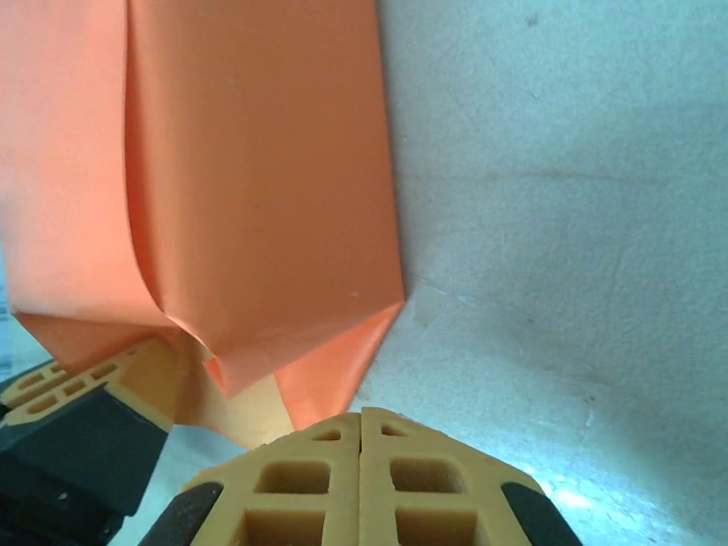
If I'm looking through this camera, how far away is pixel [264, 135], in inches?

3.8 in

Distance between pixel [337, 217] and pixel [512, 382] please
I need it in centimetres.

6.0 cm

